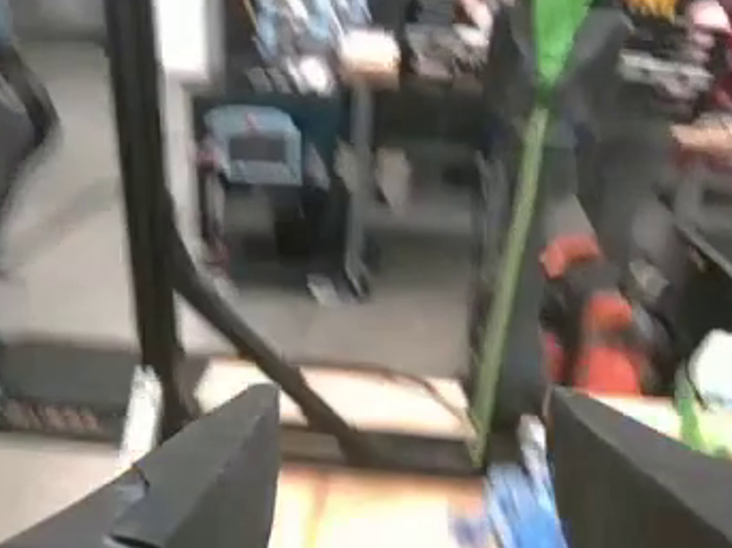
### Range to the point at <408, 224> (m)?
2.90 meters

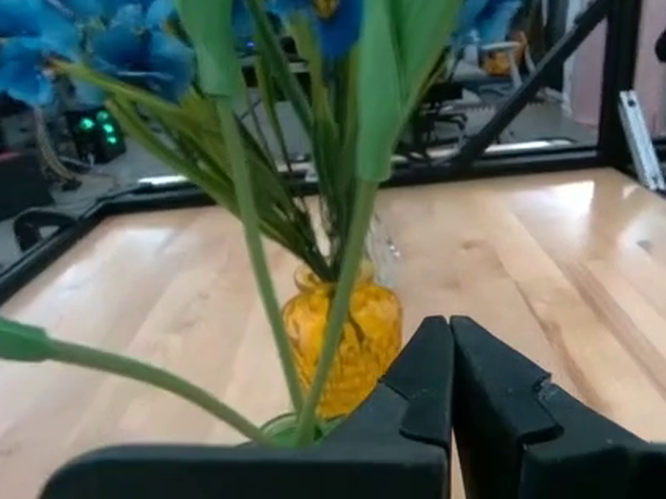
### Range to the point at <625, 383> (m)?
0.31 meters

